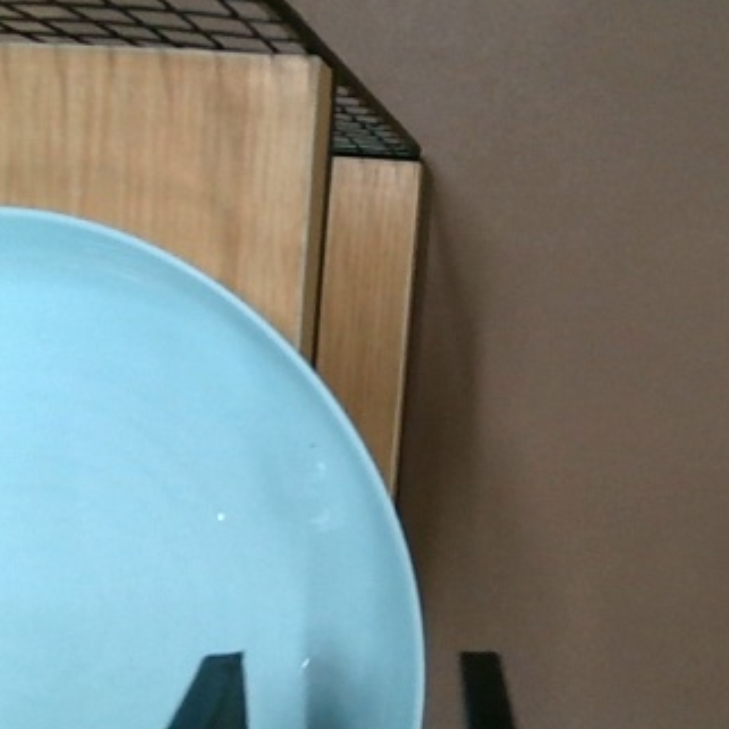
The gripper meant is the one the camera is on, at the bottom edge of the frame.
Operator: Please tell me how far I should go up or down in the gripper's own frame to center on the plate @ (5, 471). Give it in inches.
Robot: Up by 1.4 in
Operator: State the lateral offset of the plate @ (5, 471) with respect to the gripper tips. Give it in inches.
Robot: Left by 3.1 in
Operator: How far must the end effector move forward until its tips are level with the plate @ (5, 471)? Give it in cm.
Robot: 3.7 cm
